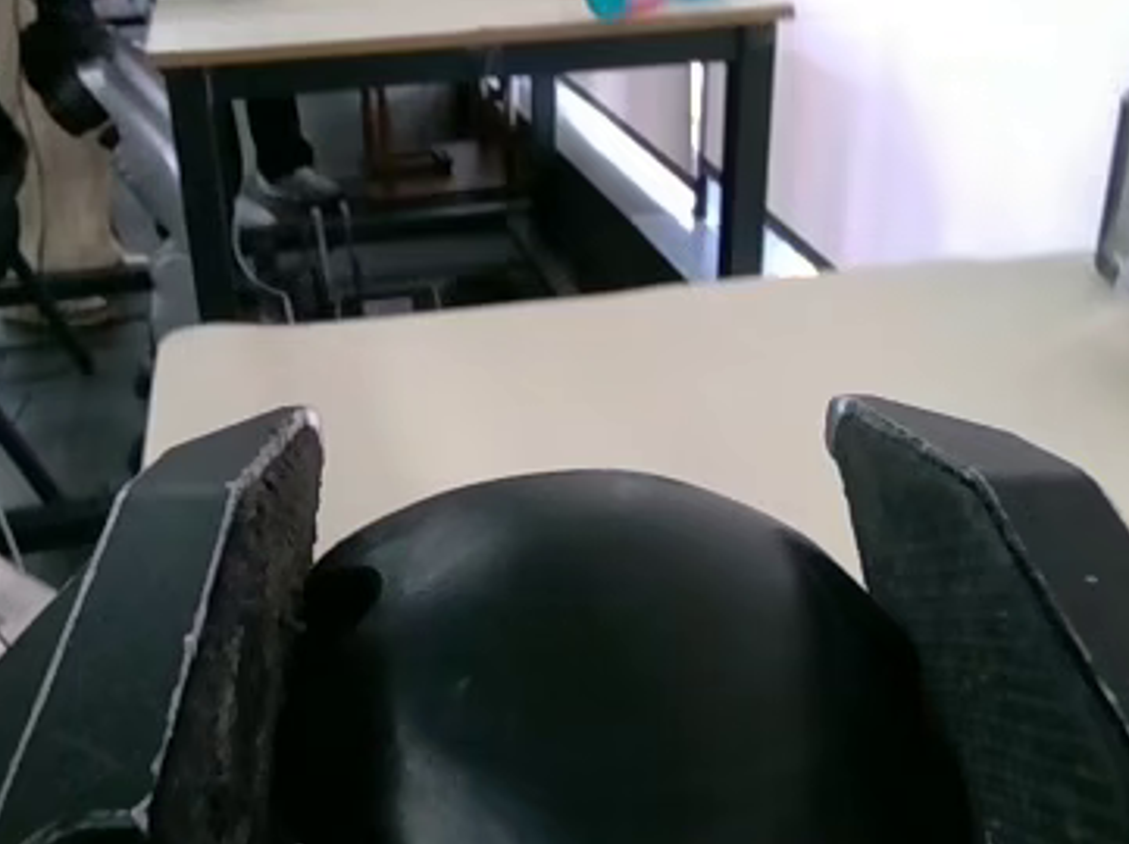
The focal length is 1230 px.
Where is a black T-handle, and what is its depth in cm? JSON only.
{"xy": [595, 751], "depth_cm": 7.0}
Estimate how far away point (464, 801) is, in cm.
7.0
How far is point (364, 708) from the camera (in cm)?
7.7
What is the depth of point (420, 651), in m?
0.077
